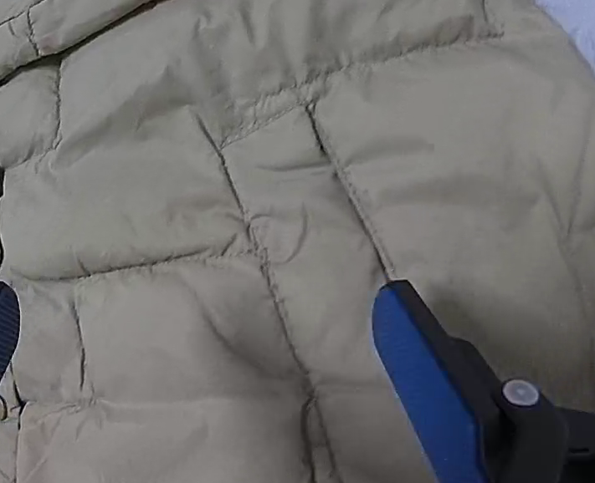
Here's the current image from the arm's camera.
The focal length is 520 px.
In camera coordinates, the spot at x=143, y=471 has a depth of 7 inches.
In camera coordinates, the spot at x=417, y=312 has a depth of 4 inches.
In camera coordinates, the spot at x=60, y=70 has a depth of 8 inches.
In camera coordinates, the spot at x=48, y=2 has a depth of 8 inches.
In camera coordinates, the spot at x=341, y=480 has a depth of 6 inches.
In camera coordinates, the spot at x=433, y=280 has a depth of 6 inches.
